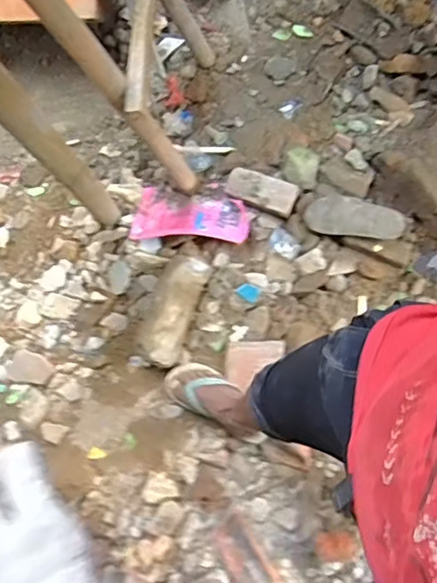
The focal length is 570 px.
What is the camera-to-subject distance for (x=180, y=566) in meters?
1.465

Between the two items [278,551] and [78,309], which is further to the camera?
[78,309]

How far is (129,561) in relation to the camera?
1.478 metres

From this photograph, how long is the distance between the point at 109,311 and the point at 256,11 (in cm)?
112.6

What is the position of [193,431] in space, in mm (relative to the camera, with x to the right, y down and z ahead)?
(-56, 335, 1520)

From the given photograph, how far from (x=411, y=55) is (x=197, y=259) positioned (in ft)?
3.235

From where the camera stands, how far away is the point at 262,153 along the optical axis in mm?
1722

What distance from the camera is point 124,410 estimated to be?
5.054 ft

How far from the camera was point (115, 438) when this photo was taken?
1536mm

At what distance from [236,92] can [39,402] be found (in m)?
1.071

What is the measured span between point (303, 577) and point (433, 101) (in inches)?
54.38

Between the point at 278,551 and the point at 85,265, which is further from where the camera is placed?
the point at 85,265

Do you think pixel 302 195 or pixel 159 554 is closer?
pixel 159 554

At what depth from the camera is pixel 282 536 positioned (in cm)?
146.2

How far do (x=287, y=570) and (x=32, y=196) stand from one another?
4.028 ft

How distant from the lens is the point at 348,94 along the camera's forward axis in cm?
175.7

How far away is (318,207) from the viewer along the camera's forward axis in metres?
1.585

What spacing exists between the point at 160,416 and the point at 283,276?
1.608ft

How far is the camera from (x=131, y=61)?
1210mm

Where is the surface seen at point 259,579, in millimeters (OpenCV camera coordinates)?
(102, 645, 1449)

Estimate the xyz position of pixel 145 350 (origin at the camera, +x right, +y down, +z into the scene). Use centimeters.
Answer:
(-17.7, 13.5, 148.8)
